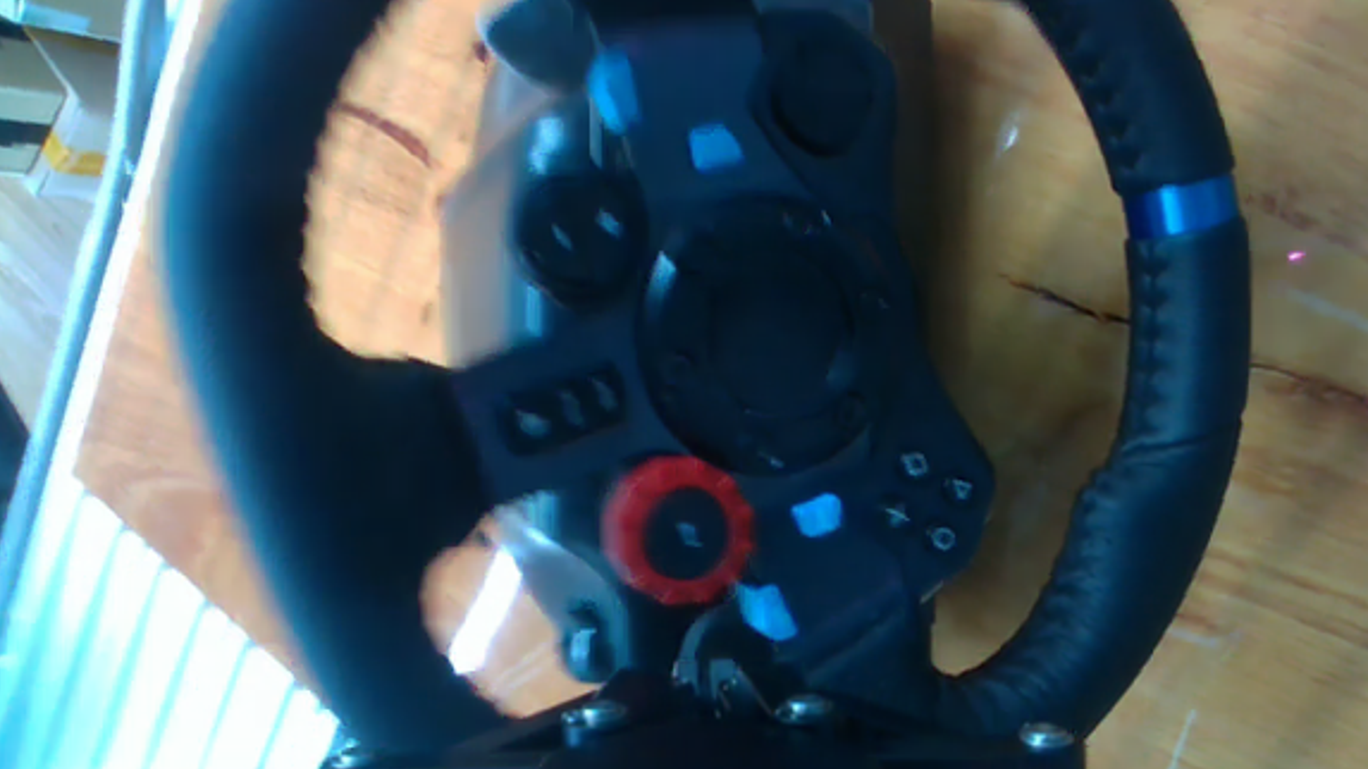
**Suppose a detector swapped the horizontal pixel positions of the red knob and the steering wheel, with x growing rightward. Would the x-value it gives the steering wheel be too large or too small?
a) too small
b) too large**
b)

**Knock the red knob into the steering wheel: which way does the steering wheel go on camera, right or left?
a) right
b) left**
b)

